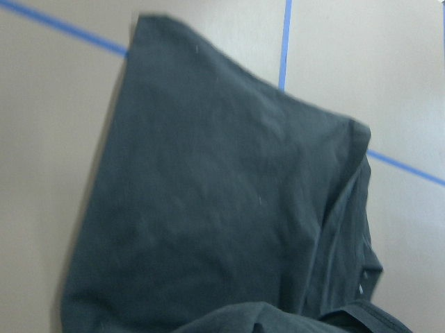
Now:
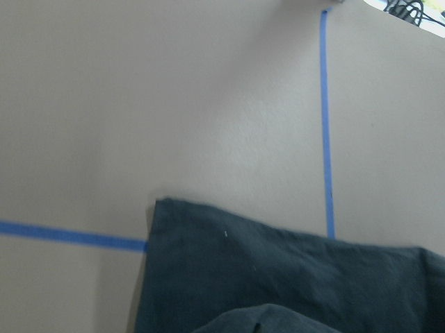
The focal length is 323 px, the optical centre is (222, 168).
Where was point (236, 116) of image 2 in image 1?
[213, 17]
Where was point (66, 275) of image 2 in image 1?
[67, 116]
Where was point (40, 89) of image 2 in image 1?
out of view
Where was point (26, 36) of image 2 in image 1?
out of view
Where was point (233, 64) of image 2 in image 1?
out of view
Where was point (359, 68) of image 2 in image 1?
out of view
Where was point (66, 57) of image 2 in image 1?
out of view
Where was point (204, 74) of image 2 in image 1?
out of view
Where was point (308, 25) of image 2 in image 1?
out of view
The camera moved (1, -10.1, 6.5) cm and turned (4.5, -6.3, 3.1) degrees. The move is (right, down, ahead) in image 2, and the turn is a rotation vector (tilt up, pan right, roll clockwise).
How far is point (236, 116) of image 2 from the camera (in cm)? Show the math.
Match in image 1: (213, 17)
Lens distortion: small
With the camera's turn undone = (213, 17) rotated by (-4.5, 6.3, -3.1) degrees = (241, 46)
Shift in y = 46 - 116 = -70 px
Pixels from centre = 46 - 168 = -122 px
Depth = (focal length × move down - pixels from centre × move ahead) / shift = (323 × (-10.1) - (-122) × 6.5) / (-70) = (-3262.3 - (-793)) / (-70) = -2469.3 / (-70) = 35.3 cm
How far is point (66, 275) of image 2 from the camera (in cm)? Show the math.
Match in image 1: (67, 116)
Lens distortion: small
With the camera's turn undone = (67, 116) rotated by (-4.5, 6.3, -3.1) degrees = (108, 151)
Shift in y = 151 - 275 = -124 px
Pixels from centre = 151 - 168 = -17 px
Depth = (focal length × move down - pixels from centre × move ahead) / shift = (323 × (-10.1) - (-17) × 6.5) / (-124) = (-3262.3 - (-110.5)) / (-124) = -3151.8 / (-124) = 25.4 cm
